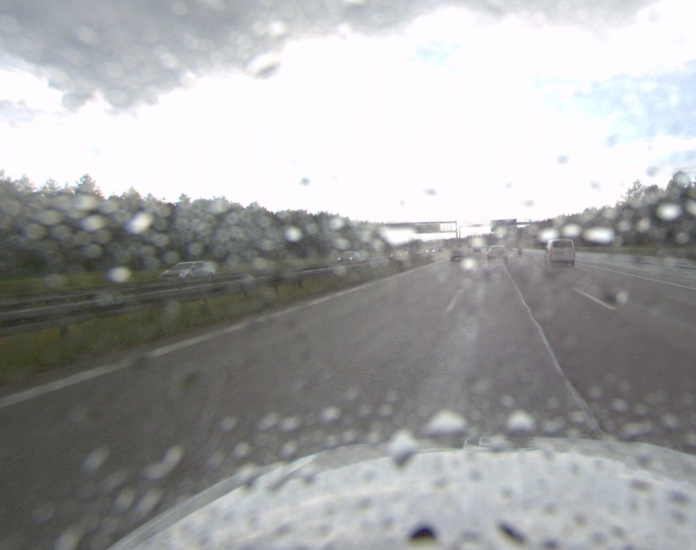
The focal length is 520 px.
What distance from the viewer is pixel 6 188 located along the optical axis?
7668cm

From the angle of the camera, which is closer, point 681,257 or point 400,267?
point 400,267

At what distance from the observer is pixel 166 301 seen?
1163 centimetres

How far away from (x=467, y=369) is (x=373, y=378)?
114cm

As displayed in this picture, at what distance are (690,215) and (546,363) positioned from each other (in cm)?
7118

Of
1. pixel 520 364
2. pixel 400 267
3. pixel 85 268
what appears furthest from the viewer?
pixel 85 268

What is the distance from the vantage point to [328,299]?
1642 centimetres

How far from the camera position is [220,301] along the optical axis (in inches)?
616

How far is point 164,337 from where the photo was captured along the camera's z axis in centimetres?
1093

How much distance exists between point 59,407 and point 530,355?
17.4 ft

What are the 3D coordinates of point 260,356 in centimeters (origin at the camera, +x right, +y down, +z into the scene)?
(-114, 115, 829)

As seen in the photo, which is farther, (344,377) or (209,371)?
(209,371)

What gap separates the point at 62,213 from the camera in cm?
7192

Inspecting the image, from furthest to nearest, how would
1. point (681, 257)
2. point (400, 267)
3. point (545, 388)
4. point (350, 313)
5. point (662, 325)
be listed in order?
1. point (681, 257)
2. point (400, 267)
3. point (350, 313)
4. point (662, 325)
5. point (545, 388)

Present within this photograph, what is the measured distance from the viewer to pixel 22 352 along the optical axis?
8.27 meters

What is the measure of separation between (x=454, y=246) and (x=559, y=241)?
2149 cm

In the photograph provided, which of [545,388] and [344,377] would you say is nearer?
[545,388]

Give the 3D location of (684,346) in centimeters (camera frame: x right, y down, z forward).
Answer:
(482, 107, 661)

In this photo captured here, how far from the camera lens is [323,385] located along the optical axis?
20.3 ft

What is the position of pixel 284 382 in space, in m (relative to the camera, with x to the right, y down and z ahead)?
(-0.63, 1.21, 6.51)

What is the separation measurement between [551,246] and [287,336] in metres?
27.1

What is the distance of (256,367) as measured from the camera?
7489mm

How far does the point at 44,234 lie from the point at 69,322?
2679 inches
